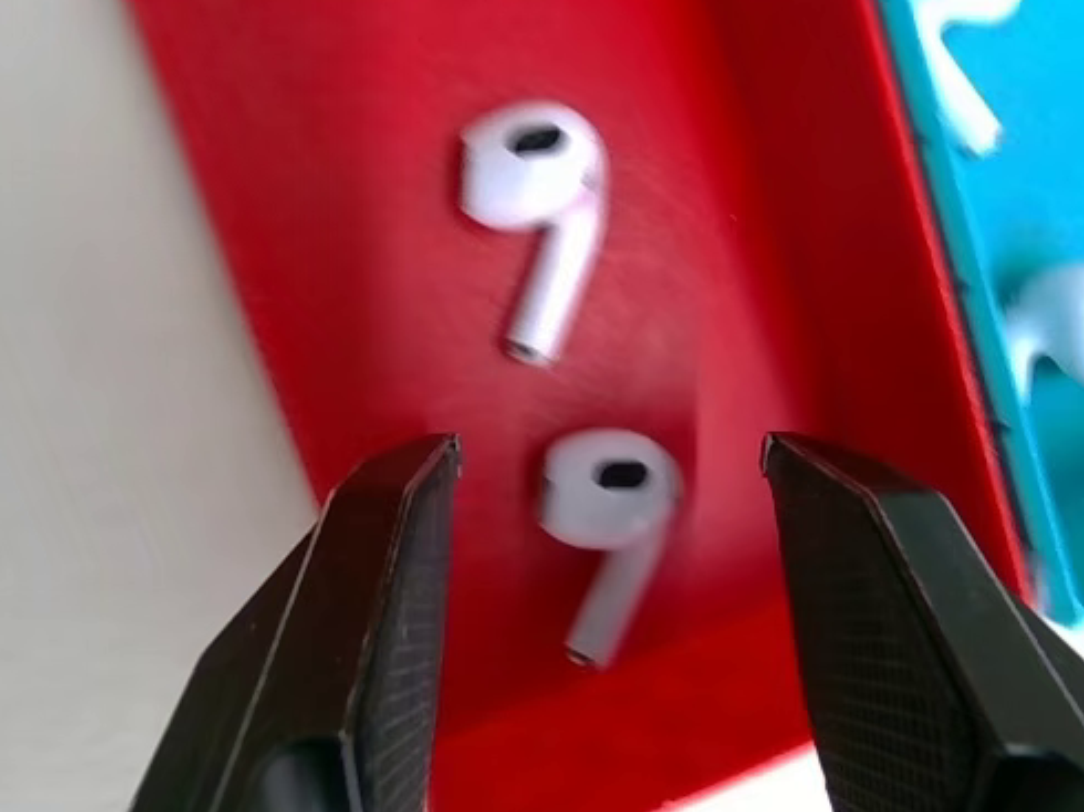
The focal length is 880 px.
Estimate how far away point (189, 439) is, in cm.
11.6
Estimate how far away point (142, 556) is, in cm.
11.6
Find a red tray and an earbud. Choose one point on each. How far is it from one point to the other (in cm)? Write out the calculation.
Red tray: pixel (709, 82), depth: about 13.0 cm
Earbud: pixel (532, 175), depth: about 11.8 cm
Gap across the image: about 3.1 cm
Depth gap = 13.0 - 11.8 = 1.2 cm
Straight-line distance = sqrt(gap across the image^2 + depth gap^2) = sqrt(3.1^2 + 1.2^2) = 3.3 cm
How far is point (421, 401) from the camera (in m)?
0.122
